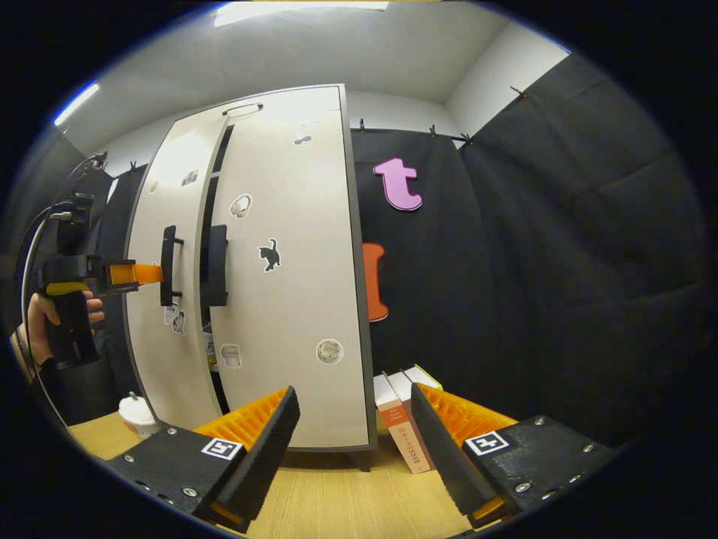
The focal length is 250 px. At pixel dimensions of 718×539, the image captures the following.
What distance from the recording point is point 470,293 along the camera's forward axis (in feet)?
2.75

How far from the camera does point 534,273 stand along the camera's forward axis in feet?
2.23

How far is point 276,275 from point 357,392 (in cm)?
25.7

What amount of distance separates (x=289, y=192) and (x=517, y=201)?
2.724 feet

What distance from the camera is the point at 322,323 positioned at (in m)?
0.36

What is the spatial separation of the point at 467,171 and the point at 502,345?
0.90m

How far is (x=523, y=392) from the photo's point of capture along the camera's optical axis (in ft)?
2.05

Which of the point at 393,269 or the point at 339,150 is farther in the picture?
the point at 393,269

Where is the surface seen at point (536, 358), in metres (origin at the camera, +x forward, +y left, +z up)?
(0.617, -0.635, -0.351)

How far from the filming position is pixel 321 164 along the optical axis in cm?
40.6

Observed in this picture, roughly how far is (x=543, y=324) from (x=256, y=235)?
0.89 m

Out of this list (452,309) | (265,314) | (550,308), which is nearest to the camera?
(265,314)

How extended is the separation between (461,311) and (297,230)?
705mm

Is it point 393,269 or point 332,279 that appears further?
point 393,269

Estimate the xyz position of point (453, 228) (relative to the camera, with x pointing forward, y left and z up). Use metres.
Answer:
(0.891, -0.378, 0.185)

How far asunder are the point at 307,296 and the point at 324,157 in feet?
0.97

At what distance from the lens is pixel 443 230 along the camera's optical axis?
35.02 inches

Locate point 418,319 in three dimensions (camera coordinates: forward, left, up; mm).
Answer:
(823, -215, -201)

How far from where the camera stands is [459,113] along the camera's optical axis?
154.3cm

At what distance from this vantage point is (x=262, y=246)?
36.7 cm

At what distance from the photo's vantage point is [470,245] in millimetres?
877

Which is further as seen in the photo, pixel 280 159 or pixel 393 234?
pixel 393 234

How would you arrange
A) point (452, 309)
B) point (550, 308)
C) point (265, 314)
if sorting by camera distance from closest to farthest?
point (265, 314) < point (550, 308) < point (452, 309)
